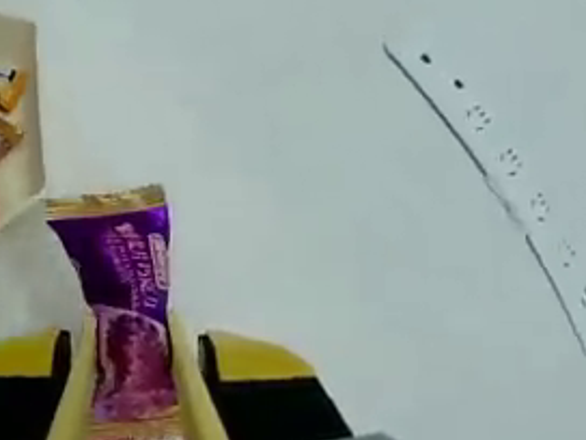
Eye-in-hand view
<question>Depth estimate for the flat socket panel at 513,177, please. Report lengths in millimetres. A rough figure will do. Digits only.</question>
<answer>324</answer>
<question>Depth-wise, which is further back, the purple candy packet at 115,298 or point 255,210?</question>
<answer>point 255,210</answer>
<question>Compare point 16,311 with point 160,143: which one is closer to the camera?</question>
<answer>point 16,311</answer>
